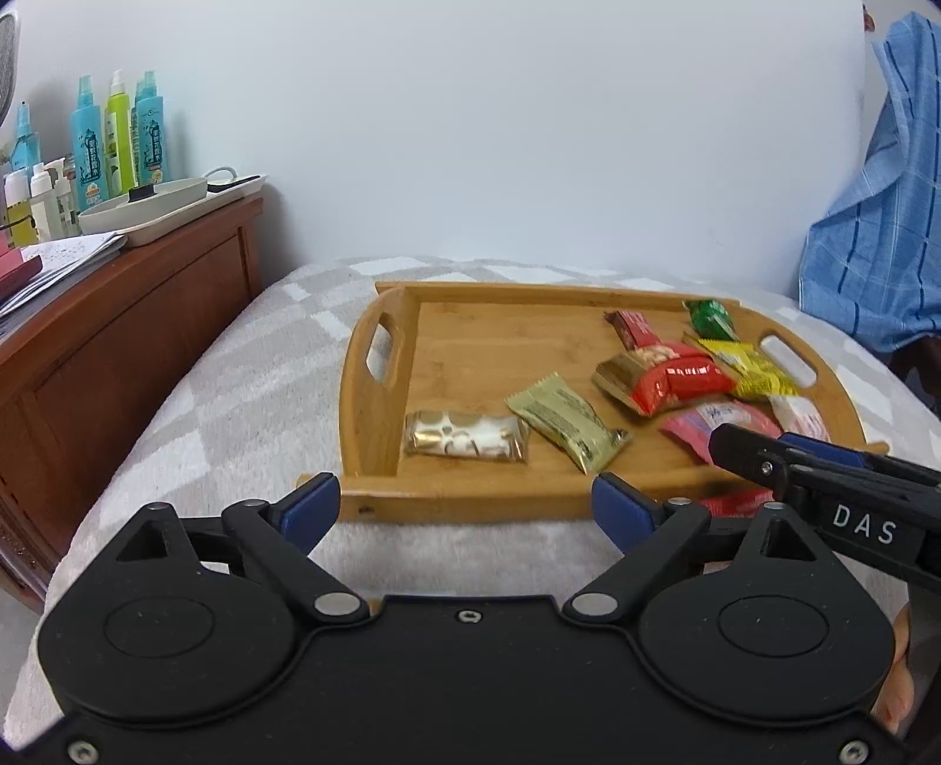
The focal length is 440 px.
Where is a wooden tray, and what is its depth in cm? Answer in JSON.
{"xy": [377, 412], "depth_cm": 23.4}
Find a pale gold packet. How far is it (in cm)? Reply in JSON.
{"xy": [565, 421], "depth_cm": 23.6}
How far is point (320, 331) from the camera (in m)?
0.38
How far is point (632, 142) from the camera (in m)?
0.54
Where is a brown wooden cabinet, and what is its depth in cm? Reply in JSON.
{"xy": [118, 330], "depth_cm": 27.2}
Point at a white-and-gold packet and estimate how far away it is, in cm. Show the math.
Pixel: (465, 434)
Edges: (464, 458), (467, 414)
Apparent span = √((467 − 464)² + (458 − 414)²) = 44 px
Real span ≈ 2.4 cm
Depth = focal length × real span ÷ apparent span = 440 × 2.4 ÷ 44 = 24.0 cm
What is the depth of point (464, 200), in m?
0.59
